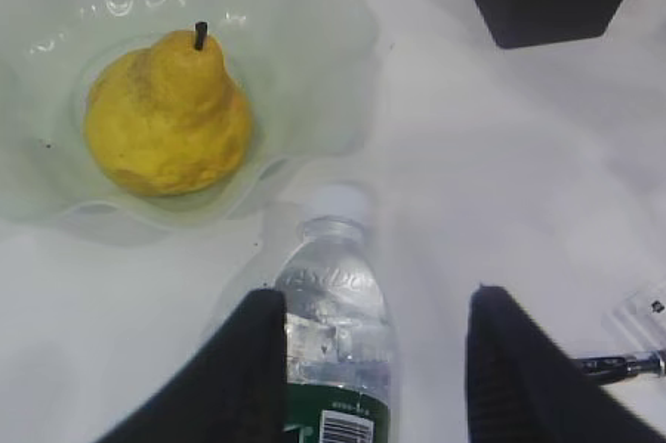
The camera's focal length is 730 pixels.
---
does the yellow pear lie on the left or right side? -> left
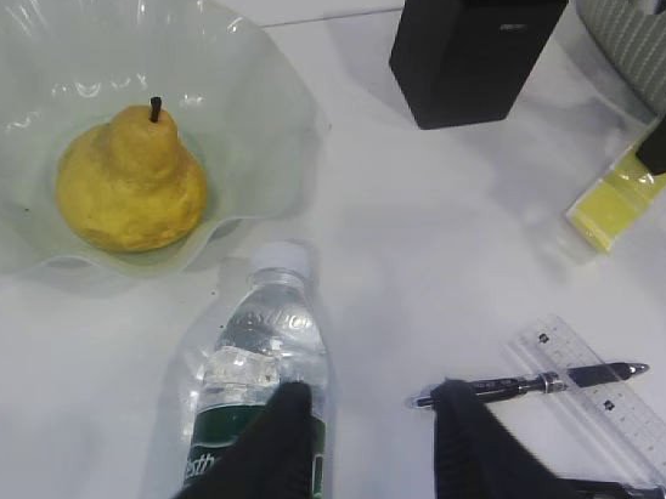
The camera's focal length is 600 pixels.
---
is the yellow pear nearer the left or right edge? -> left
